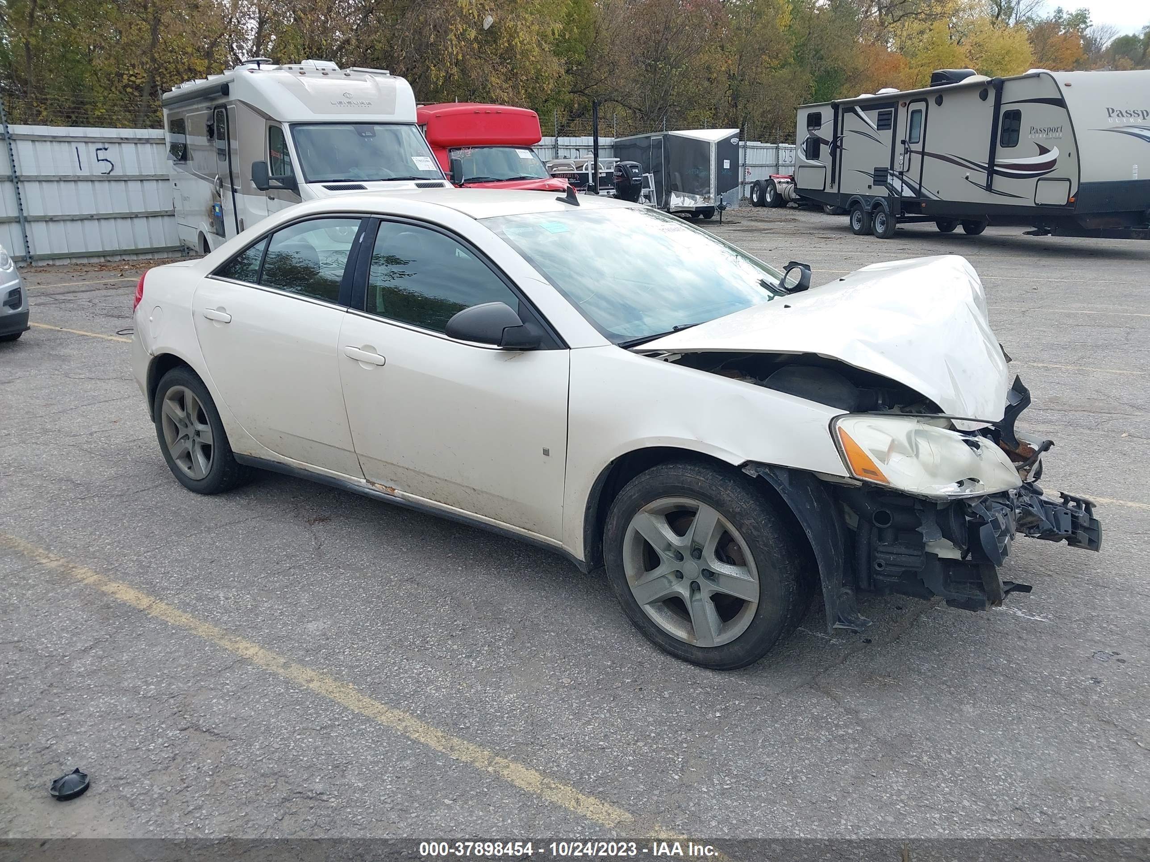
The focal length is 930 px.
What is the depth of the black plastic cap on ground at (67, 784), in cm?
277.3
